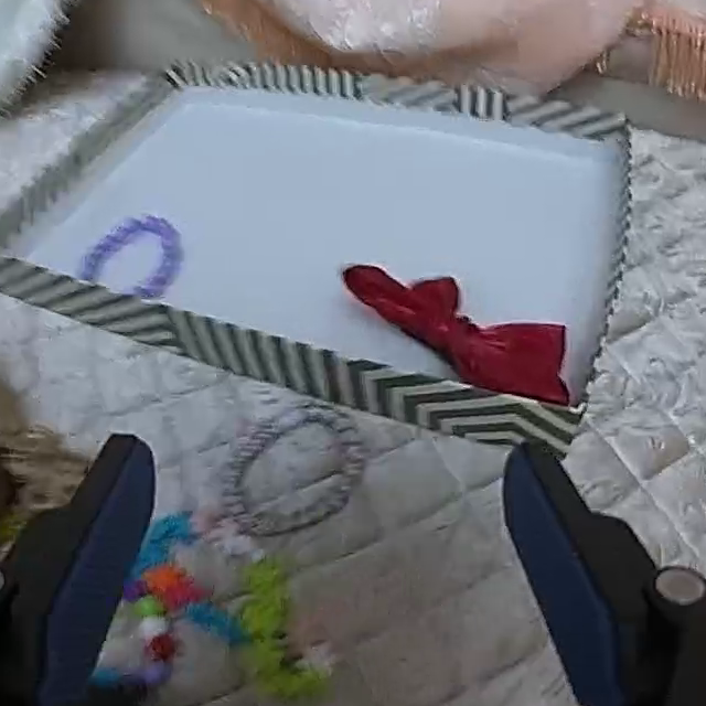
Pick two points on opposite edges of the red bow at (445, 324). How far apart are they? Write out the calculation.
Actual size ≈ 10.4 cm
Endpoints: (342, 280), (561, 374)
Size in the image = sqrt((561 - 342)^2 + (374 - 280)^2) = 238 px
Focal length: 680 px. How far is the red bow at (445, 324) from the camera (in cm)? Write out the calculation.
Depth = focal length * actual size / size in the image = 680 * 10.4 / 238 = 29.7 cm
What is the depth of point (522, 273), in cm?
33.5
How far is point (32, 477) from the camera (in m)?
0.24
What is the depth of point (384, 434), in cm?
27.7
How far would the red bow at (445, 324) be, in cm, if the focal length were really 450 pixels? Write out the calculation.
Depth = focal length * actual size / size in the image = 450 * 10.4 / 238 = 19.7 cm
